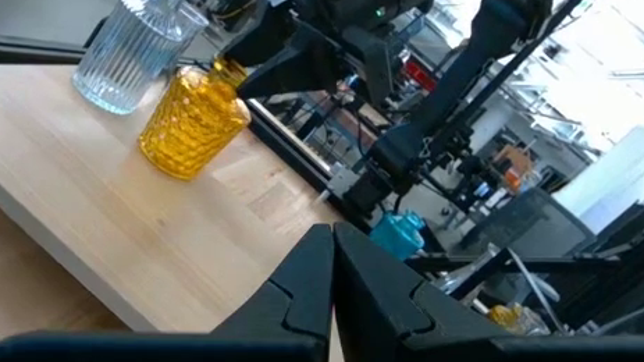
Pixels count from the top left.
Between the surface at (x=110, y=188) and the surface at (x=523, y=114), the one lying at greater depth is the surface at (x=523, y=114).
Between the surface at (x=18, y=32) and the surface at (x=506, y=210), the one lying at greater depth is the surface at (x=506, y=210).
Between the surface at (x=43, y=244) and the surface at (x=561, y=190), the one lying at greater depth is the surface at (x=561, y=190).
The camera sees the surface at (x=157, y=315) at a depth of 25 centimetres.
